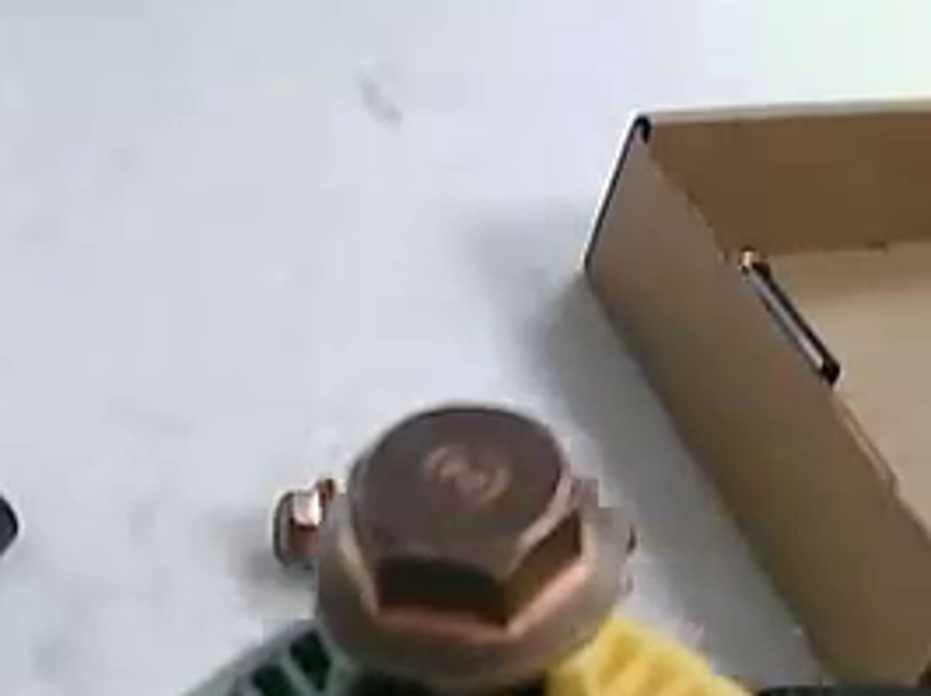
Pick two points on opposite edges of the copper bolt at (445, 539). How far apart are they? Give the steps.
True span ≈ 2.0 cm
Edges: (368, 449), (552, 665)
Span in pixels = √((552 - 368)² + (665 - 449)²) = 284 px
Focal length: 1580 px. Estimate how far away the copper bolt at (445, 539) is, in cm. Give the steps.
Distance from the camera = focal length · true span / span in pixels = 1580 · 2.0 / 284 = 11.1 cm
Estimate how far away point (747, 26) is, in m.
0.525
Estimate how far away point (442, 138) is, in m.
0.434
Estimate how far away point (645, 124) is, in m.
0.376
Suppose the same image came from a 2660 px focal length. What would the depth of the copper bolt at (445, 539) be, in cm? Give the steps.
Distance from the camera = focal length · true span / span in pixels = 2660 · 2.0 / 284 = 18.7 cm
